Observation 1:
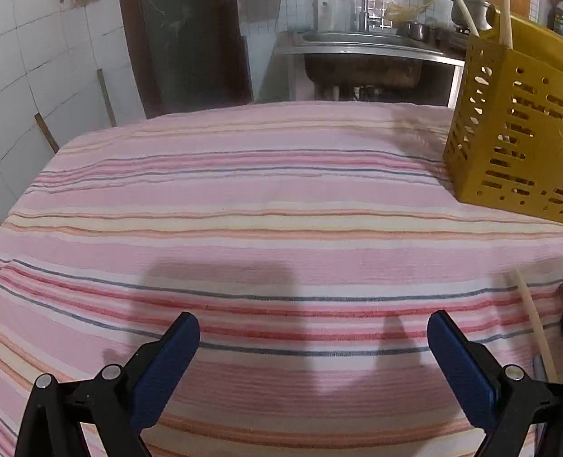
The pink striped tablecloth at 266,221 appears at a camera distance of 0.19 meters.
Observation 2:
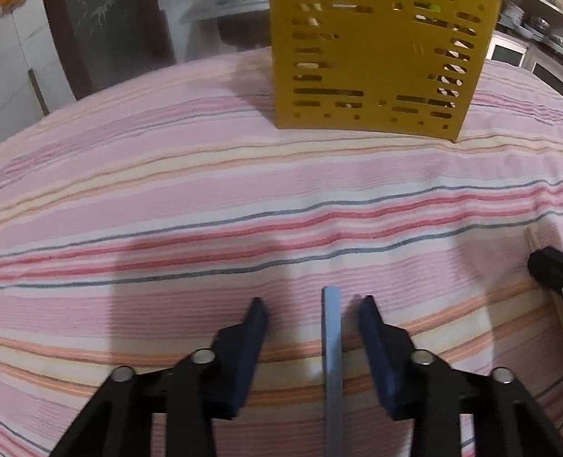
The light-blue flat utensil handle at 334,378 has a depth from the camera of 0.10 meters.
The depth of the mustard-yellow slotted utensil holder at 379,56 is 0.15 meters.
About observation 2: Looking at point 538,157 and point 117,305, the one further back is point 538,157.
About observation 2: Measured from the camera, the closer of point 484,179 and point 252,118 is point 484,179.
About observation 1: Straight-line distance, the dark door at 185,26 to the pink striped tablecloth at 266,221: 1.48 meters.
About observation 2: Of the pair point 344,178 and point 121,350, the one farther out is point 344,178.
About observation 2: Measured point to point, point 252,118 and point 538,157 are 0.27 meters apart.
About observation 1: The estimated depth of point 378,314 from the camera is 0.13 meters.
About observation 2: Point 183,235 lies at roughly 0.15 meters from the camera.
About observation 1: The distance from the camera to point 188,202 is 0.21 meters.
